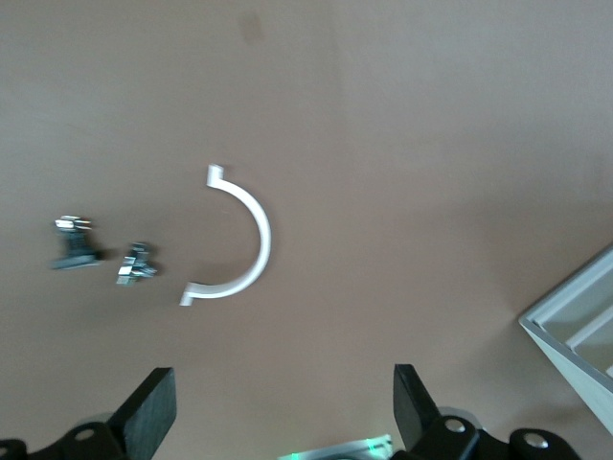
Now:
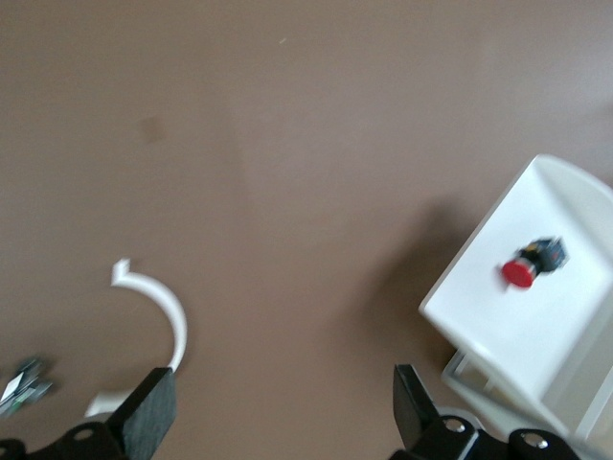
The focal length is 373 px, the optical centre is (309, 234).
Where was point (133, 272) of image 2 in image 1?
[226, 179]
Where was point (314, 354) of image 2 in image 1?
[391, 278]
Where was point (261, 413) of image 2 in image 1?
[333, 323]
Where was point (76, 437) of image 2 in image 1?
on the gripper
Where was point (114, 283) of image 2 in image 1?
[209, 183]
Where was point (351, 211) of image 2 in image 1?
[456, 135]
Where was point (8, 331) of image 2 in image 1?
[121, 218]
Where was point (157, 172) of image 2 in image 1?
[255, 75]
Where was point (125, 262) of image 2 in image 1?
[220, 166]
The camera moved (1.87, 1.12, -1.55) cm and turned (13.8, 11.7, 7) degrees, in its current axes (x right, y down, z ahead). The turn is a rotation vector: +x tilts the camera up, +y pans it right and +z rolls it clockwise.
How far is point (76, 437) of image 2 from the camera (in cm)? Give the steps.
Same point in image 1: it moves with the camera, so can't triangulate
Estimated depth ≈ 10.1 cm
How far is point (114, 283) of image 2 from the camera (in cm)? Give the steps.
Same point in image 1: (209, 183)
Lens distortion: small
Without the rotation = (209, 183) rotated by (-13.8, -11.7, -7) degrees = (121, 292)
Shift in y = 292 − 283 = 9 px, too small to triangulate
Estimated depth ≈ 46.4 cm
